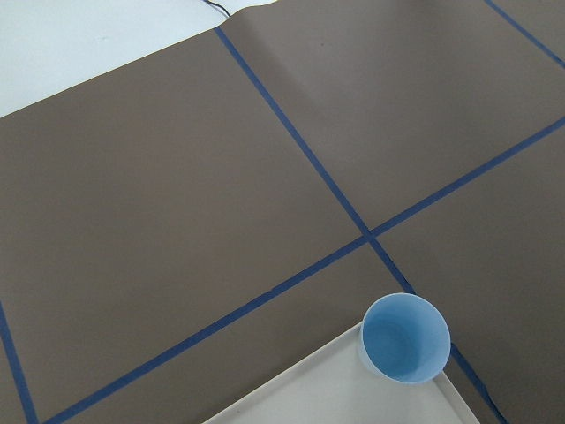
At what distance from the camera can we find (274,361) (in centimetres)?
42.6

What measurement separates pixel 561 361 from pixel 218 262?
379 mm

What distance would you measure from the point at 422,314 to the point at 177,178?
1.068 feet

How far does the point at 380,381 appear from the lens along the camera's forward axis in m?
0.416

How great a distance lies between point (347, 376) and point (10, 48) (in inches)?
31.74

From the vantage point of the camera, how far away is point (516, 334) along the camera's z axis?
436 mm

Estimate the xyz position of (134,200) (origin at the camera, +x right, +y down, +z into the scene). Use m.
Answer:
(-0.182, -0.018, 0.504)

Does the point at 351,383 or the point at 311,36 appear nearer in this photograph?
the point at 351,383

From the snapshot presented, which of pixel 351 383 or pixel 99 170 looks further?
pixel 99 170

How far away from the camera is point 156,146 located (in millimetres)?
536

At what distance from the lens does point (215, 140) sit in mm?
539

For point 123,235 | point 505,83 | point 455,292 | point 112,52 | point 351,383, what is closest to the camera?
point 351,383

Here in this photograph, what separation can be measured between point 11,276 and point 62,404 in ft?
0.516

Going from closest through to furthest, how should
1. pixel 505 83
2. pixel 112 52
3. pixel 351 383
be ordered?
1. pixel 351 383
2. pixel 505 83
3. pixel 112 52

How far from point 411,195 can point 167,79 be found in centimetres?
37.1

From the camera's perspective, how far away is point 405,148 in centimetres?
53.3

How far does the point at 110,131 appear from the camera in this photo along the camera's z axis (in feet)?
1.793

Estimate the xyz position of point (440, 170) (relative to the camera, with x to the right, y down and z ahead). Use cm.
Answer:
(19.9, -5.5, 51.9)

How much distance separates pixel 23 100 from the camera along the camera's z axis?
2.279 ft

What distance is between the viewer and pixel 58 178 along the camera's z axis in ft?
1.697

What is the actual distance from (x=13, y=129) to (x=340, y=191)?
442 millimetres

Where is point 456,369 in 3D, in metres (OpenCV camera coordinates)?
(0.179, 0.160, 0.422)

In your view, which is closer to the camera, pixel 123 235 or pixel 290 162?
pixel 123 235
